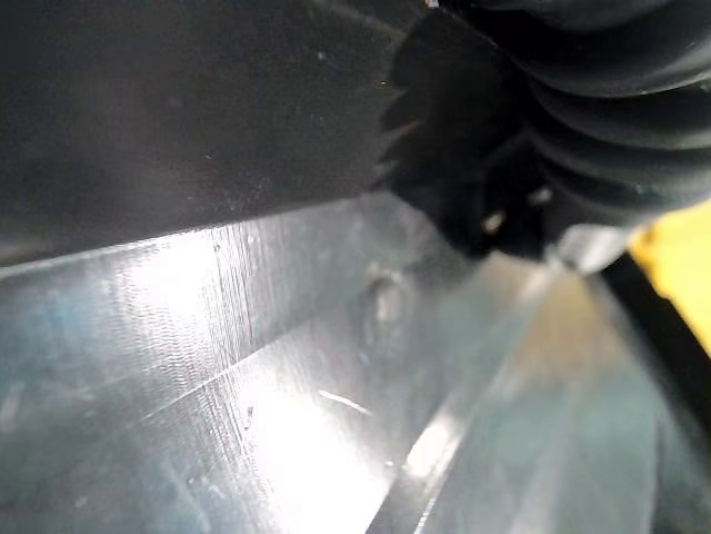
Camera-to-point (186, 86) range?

40 mm

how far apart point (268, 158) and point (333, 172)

17 mm

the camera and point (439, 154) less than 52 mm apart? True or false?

False

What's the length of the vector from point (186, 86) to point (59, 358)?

43 mm

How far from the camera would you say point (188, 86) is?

41 mm

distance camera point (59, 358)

48 mm

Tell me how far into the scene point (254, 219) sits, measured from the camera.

72 mm

